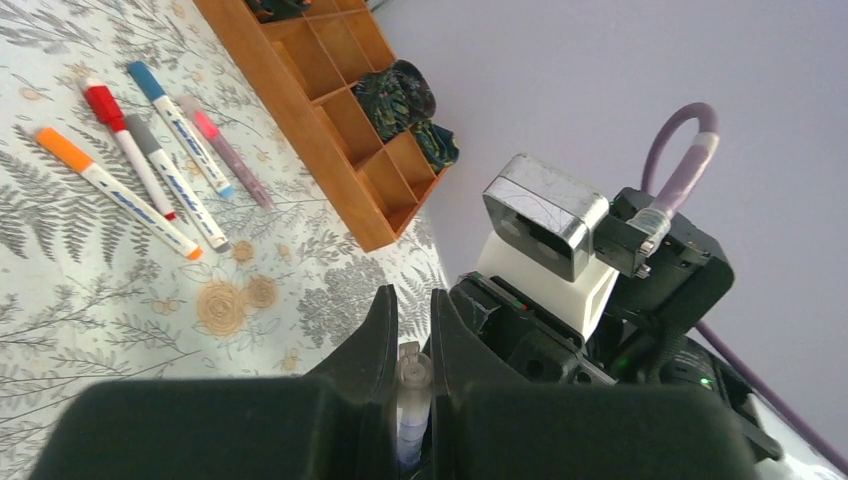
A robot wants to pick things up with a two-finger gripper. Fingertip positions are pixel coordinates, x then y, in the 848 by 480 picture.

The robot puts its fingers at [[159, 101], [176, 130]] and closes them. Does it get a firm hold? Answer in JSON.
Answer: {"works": false, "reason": "too_narrow"}

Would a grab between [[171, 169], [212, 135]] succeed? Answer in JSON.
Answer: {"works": false, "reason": "blocked"}

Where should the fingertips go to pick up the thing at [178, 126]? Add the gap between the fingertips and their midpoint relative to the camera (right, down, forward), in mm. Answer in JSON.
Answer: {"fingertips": [[160, 134], [195, 127]], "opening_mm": 35, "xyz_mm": [-207, -95, 356]}

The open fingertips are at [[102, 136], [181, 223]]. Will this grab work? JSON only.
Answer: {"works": false, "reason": "slips"}

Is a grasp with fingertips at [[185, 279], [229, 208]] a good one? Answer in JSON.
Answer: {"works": false, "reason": "slips"}

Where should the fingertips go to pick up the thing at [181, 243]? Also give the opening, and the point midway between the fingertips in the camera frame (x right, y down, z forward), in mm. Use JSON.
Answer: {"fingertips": [[113, 218], [177, 156]], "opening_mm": 78, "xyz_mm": [-209, -45, 321]}

